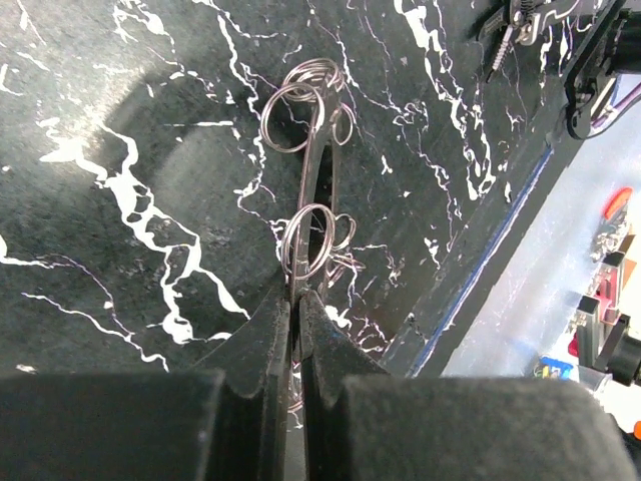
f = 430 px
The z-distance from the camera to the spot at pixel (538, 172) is 46.6 cm.
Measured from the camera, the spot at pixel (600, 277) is 84.0 cm away.
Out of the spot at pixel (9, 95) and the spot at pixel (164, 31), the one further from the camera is the spot at pixel (164, 31).
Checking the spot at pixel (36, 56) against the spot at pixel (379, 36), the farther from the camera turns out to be the spot at pixel (379, 36).
